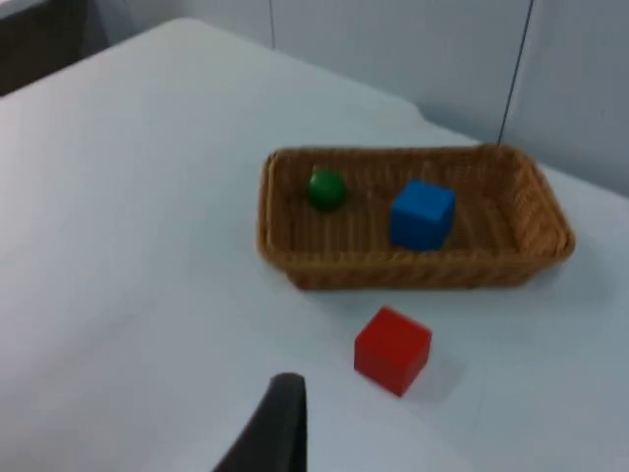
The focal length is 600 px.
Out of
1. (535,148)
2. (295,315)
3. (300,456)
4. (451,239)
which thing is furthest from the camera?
(535,148)

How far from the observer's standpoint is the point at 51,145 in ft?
2.640

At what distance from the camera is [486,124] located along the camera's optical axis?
2.601 ft

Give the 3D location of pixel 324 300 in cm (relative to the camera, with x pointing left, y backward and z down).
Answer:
(-1.1, -59.8, 4.7)

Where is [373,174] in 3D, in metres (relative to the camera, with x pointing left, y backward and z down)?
(-0.068, -0.671, -0.088)

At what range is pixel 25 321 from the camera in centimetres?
58.8

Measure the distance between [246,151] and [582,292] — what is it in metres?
0.436

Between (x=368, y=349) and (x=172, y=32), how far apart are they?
30.27 inches

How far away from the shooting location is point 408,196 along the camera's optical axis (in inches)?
23.64

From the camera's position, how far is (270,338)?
0.565 meters

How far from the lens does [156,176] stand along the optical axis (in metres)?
0.750

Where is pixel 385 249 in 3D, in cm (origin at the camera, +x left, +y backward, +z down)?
(-7.6, -62.5, -0.4)

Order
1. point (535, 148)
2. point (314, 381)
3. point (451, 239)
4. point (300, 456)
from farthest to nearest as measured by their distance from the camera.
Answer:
point (535, 148), point (451, 239), point (314, 381), point (300, 456)

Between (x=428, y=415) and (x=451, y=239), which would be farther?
(x=451, y=239)

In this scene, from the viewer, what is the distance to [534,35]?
2.246 feet

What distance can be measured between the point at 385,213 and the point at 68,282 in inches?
13.55

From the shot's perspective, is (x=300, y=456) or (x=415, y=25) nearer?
(x=300, y=456)

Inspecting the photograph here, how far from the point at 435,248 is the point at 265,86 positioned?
434mm

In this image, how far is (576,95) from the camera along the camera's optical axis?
0.694m

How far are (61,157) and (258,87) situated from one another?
0.987 feet

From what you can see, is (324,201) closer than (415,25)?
Yes

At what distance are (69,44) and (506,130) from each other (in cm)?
96.6

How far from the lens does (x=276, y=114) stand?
2.782 ft
